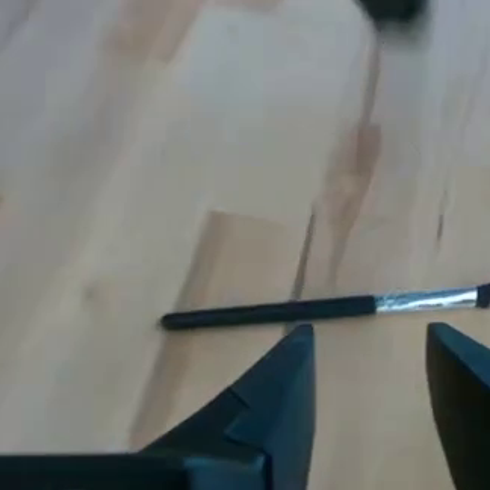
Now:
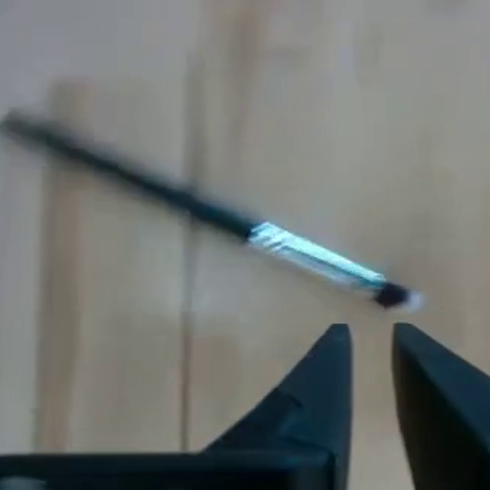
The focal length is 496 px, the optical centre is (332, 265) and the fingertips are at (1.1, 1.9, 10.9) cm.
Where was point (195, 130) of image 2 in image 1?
[300, 271]
